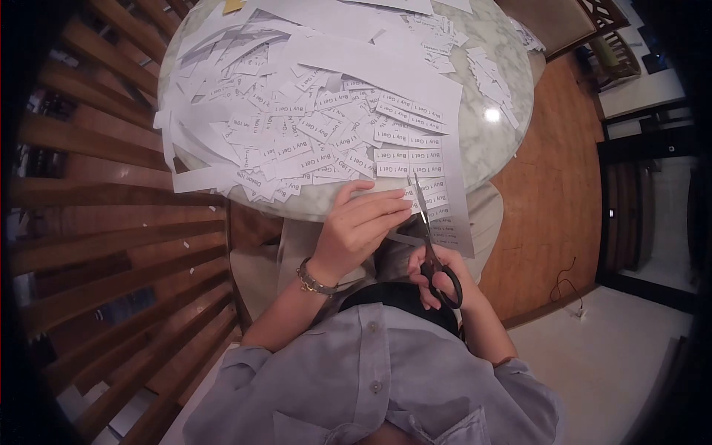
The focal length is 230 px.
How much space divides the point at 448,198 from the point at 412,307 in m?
0.16

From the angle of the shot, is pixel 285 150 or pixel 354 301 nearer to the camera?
pixel 285 150

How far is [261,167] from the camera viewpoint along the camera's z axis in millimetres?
234

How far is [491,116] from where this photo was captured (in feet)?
0.83

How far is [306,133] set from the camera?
9.37 inches

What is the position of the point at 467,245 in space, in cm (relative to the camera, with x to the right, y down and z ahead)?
(15.3, 3.4, 29.0)

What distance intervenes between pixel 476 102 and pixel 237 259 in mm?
563

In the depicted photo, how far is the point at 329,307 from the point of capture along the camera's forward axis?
0.34m

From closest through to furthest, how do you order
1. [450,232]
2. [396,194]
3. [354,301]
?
[396,194]
[450,232]
[354,301]

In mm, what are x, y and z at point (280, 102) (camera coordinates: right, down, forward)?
(-90, -138, 231)

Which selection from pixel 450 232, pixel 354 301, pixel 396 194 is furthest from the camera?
pixel 354 301

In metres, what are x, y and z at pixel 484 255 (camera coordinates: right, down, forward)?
(0.232, 0.065, 0.368)

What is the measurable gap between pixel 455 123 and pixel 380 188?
0.13 m

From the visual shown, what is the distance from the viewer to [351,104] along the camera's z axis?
238 mm

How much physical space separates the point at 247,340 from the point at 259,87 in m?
0.34

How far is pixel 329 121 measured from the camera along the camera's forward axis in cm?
23.9

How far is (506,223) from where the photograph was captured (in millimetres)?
1030

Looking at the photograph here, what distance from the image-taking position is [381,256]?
442mm

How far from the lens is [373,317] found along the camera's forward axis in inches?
9.96

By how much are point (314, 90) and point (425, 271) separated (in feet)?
0.82

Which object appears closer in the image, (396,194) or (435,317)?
(396,194)

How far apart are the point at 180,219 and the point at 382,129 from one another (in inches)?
47.53
